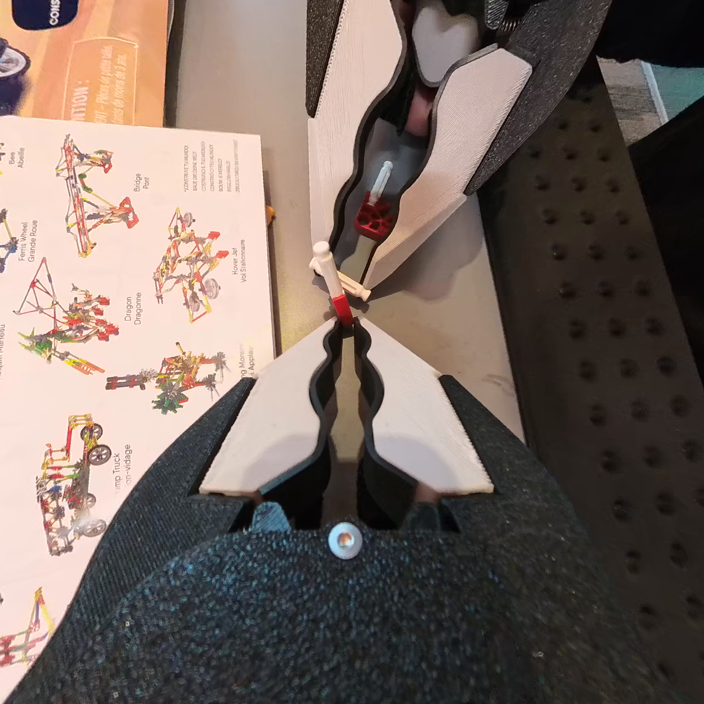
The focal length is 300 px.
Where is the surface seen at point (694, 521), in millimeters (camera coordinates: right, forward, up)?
(161, 139, -80)

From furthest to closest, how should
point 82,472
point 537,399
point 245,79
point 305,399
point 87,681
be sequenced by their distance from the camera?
point 245,79, point 537,399, point 82,472, point 305,399, point 87,681

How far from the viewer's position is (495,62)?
101mm

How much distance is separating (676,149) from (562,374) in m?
0.20

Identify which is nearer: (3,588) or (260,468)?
(260,468)

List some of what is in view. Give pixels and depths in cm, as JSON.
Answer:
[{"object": "white rod", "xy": [329, 268], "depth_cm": 11.5}, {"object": "orange box", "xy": [83, 61], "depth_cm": 15.1}, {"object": "red connector", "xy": [342, 307], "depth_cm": 13.3}]

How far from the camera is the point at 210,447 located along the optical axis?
0.07 meters

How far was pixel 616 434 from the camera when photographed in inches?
5.67

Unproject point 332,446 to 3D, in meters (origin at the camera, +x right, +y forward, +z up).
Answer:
(-0.010, 0.145, -0.047)

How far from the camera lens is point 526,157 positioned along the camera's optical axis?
172 mm

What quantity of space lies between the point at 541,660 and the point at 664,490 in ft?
0.53

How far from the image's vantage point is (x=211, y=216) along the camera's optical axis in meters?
0.14

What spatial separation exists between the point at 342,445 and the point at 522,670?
111mm

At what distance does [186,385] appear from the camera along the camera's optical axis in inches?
5.00

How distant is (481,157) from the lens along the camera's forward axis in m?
0.11

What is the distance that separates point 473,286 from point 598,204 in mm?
86

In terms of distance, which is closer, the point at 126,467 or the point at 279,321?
the point at 126,467

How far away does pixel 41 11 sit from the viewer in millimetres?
159
